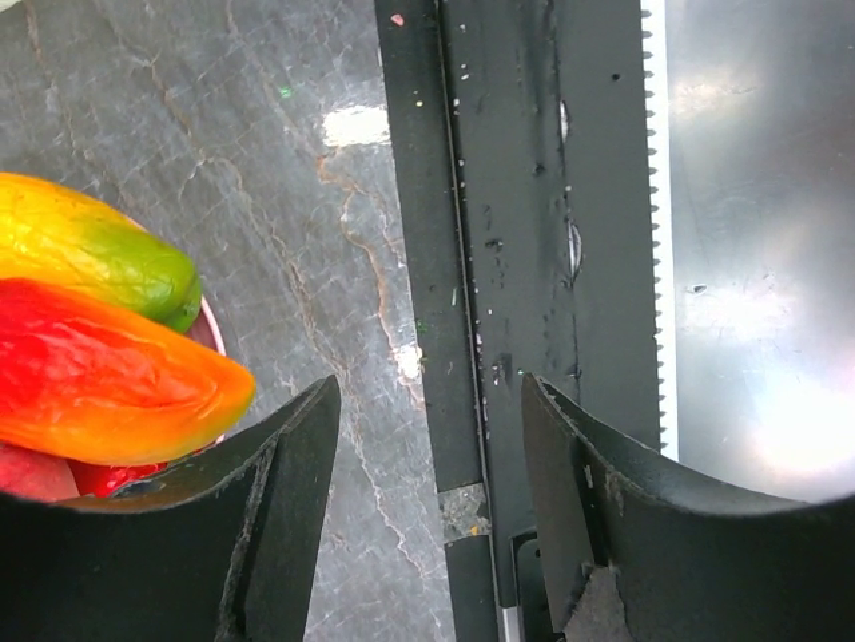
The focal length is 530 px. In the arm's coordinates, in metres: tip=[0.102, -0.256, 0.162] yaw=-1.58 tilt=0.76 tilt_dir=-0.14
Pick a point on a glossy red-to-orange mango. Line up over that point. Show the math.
Glossy red-to-orange mango: pixel (108, 388)
Going straight down, the gripper lands at: (398, 319)
Gap right in the picture ≈ -0.103 m
Gap up in the picture ≈ -0.006 m
Picture right, in the arm's axes = (cos(yaw), sin(yaw)) = (cos(-1.58), sin(-1.58)) = (-0.009, -1.000)
Picture up, in the arm's axes = (-sin(yaw), cos(yaw)) = (1.000, -0.009)
Move = gap right × picture right + gap up × picture up = -0.103 × (-0.009, -1.000) + (-0.006) × (1.000, -0.009) = (-0.005, 0.103) m
Goal = tip + move = (0.102, -0.256) + (-0.005, 0.103) = (0.097, -0.153) m
Length of the move = √((-0.005)² + 0.103²) = 0.103 m
Lined up before the move (within 0.02 m)? 0.103 ≥ 0.02, so no
